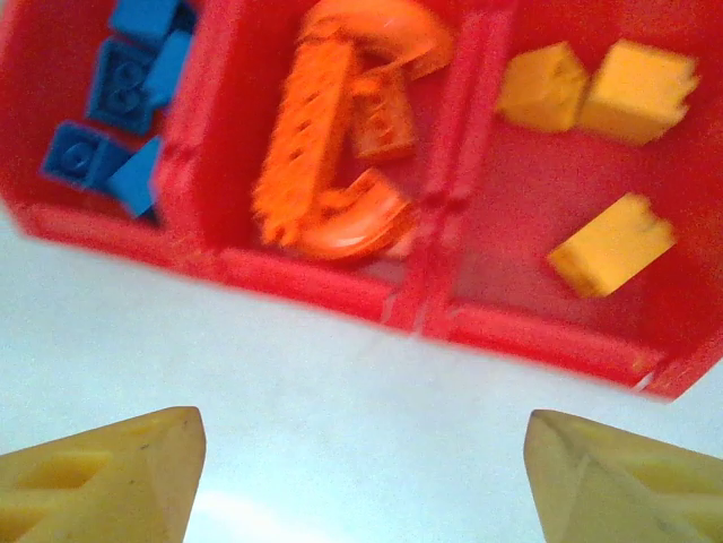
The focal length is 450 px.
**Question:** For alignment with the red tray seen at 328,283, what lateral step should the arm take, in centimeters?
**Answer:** left 1.8 cm

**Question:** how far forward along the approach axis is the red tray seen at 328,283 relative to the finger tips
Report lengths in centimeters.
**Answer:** around 12.2 cm

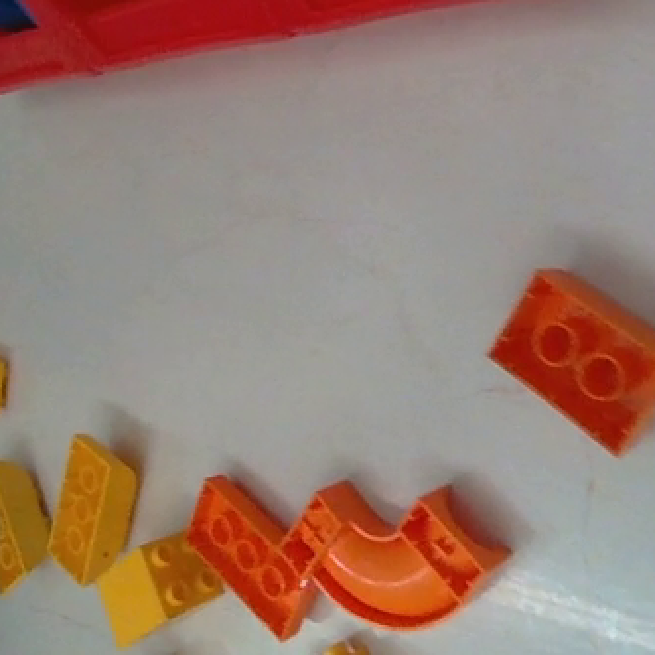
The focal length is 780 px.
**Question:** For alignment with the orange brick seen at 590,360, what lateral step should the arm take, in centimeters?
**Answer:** right 6.1 cm

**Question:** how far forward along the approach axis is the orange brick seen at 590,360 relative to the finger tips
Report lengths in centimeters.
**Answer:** around 11.0 cm

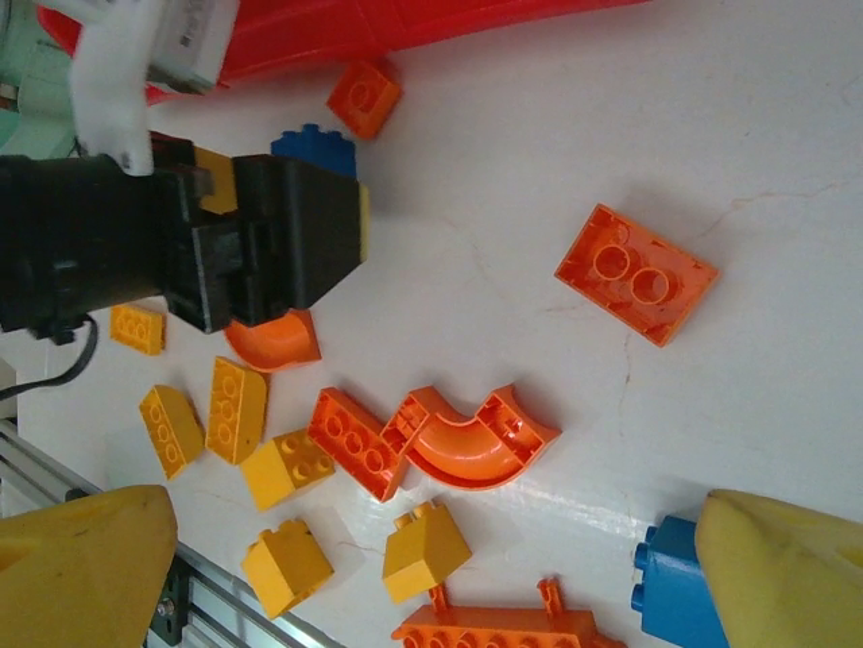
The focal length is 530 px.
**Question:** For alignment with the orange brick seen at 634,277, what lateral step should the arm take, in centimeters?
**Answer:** right 7.1 cm

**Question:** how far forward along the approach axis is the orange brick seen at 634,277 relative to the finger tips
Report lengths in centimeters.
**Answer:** around 10.9 cm

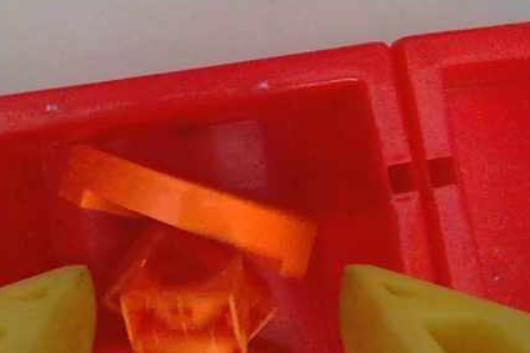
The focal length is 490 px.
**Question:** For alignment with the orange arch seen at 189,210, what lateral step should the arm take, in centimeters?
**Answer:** left 0.7 cm

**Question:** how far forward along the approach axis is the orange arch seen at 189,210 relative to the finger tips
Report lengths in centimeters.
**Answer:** around 4.0 cm

